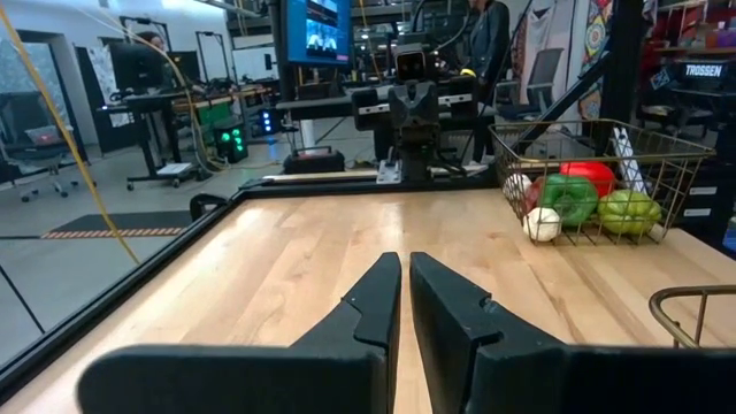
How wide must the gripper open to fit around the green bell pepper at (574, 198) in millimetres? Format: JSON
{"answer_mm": 78}

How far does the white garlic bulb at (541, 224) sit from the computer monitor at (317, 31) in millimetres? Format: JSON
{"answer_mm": 1296}

